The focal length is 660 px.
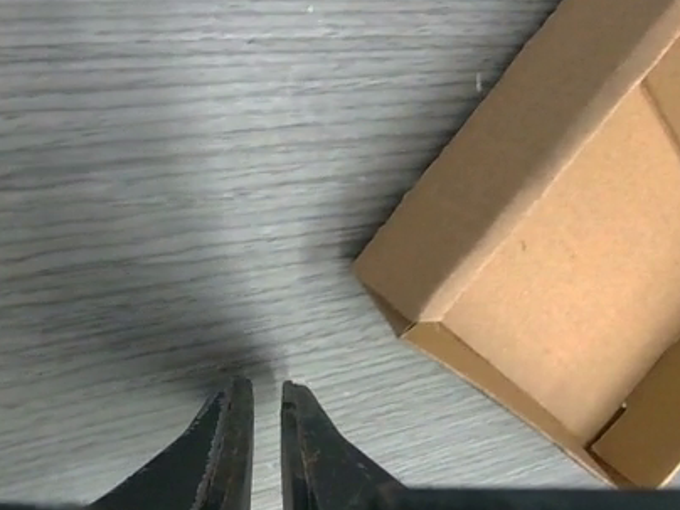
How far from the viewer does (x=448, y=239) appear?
13.5cm

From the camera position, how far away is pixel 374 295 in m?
0.143

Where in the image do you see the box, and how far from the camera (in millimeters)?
(581, 266), 190 millimeters

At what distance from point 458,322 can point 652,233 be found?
6.8 cm

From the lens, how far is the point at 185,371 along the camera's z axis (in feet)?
0.461

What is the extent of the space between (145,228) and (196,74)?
3.0 centimetres

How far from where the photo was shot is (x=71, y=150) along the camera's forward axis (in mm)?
113

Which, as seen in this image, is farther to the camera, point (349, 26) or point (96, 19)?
point (349, 26)

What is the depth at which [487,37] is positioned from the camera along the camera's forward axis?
0.145m

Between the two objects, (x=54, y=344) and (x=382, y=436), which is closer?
(x=54, y=344)

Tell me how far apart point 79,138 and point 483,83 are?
0.282 feet

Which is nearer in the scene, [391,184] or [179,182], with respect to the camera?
[179,182]

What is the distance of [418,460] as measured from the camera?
0.189 meters

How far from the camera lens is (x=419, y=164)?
15.0 cm

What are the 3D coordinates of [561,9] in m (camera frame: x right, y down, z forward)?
(0.046, -0.051, 0.148)

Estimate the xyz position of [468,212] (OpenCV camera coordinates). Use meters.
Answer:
(0.025, -0.008, 0.135)

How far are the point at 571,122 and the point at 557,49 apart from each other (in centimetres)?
2.0

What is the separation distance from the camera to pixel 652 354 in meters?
0.223
